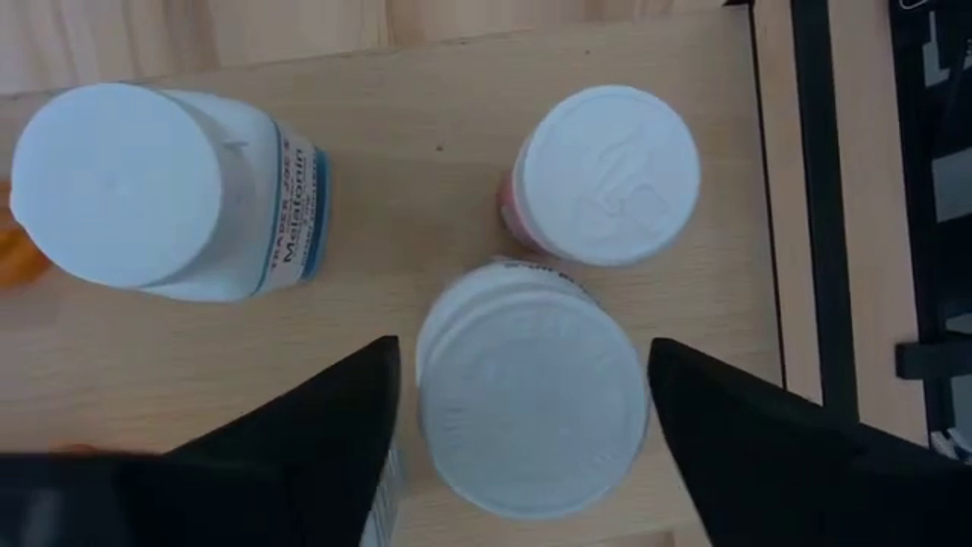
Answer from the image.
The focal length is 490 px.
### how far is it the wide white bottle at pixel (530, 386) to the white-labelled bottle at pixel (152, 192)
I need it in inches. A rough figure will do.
3

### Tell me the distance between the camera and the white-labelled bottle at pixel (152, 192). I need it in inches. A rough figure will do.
4

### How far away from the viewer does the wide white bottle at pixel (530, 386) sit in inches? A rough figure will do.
4

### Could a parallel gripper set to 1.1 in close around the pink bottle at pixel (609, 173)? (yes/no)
no

